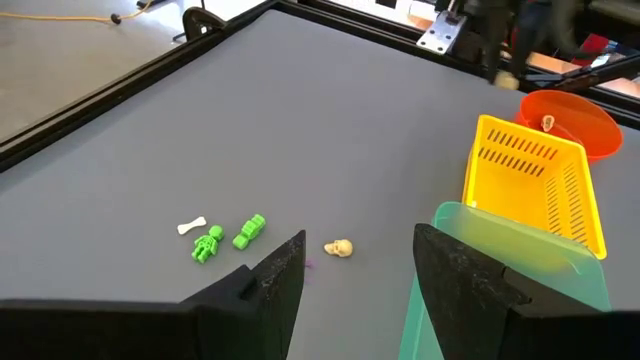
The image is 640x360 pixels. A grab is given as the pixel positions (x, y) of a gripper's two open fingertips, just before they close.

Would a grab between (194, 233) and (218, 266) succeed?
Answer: Yes

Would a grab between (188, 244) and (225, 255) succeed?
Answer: Yes

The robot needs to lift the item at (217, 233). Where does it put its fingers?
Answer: [[193, 240], [225, 248]]

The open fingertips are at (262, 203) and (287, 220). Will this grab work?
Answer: No

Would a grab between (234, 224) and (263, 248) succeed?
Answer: Yes

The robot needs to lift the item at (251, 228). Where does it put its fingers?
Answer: [[235, 225], [264, 244]]

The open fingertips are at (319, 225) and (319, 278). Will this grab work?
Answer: No

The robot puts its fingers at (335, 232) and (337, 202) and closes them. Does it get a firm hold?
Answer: No

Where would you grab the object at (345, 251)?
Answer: [[339, 234], [339, 269]]

